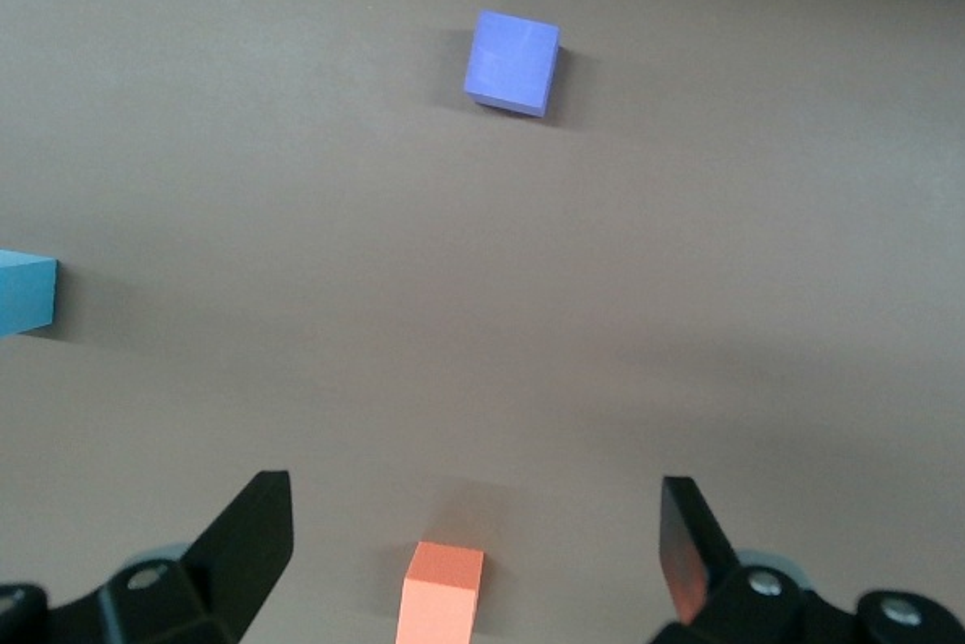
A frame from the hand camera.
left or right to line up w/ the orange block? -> left
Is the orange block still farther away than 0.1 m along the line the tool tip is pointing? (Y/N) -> Y.
